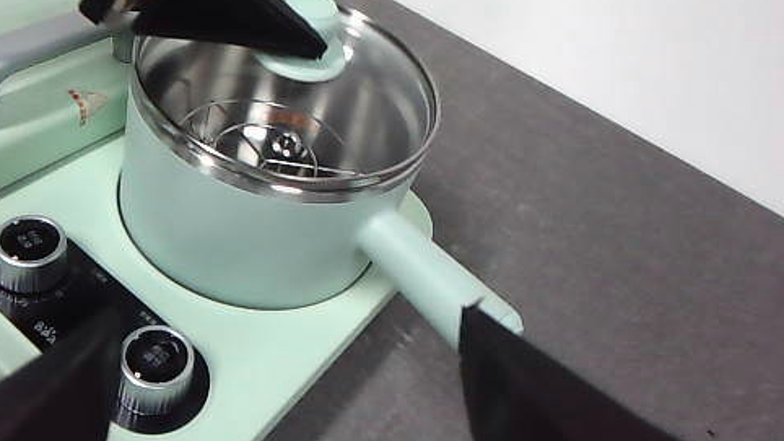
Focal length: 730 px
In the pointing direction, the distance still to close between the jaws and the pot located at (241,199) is 0.19m.
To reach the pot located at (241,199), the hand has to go left.
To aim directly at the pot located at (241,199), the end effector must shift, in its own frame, down.
